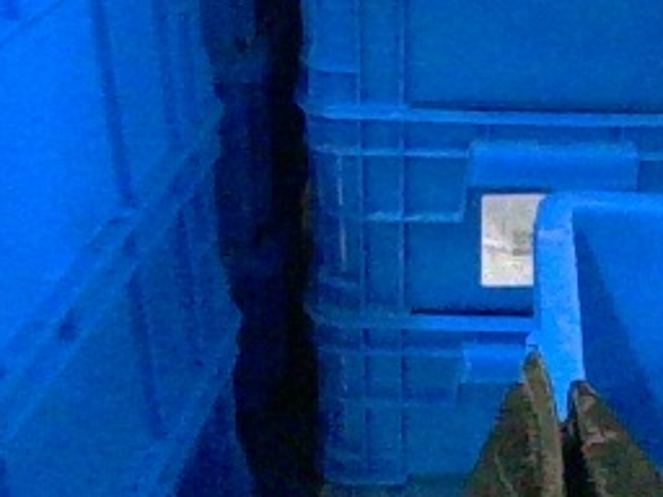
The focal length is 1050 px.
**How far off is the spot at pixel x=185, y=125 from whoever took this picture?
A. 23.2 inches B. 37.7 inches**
A

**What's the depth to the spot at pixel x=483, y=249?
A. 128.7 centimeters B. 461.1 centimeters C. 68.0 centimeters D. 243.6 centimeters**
C

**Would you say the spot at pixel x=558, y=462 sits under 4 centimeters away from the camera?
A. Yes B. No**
B

